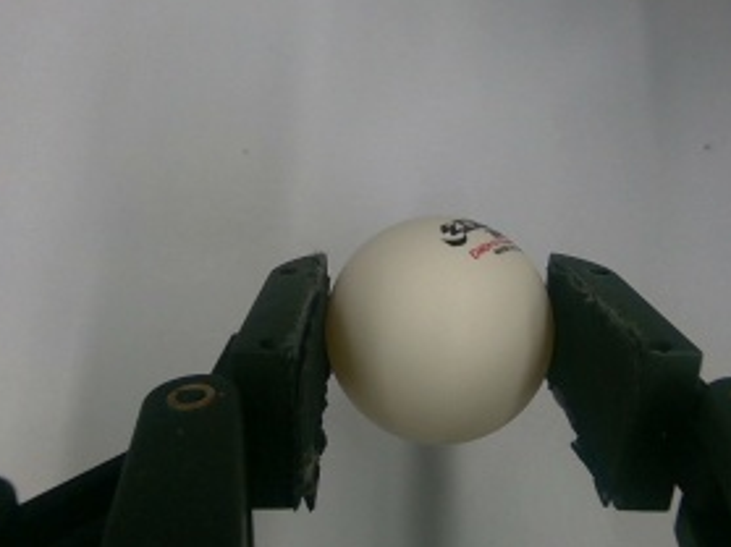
Q1. Which of the spot at pixel x=158, y=464 and the spot at pixel x=153, y=24 is at the greater distance from the camera? Format: JSON
A1. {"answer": "spot at pixel x=153, y=24"}

Q2. What's the distance to the spot at pixel x=598, y=194 from the camera position in centimetres? Format: JSON
A2. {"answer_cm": 15.9}

Q3. What's the range from the camera to the spot at pixel x=45, y=205 in centimetres? Format: JSON
A3. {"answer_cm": 17.5}

Q4. In this photo, does the spot at pixel x=205, y=158 lie less than 20 centimeters from the point the shot was taken from? Format: JSON
A4. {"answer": true}

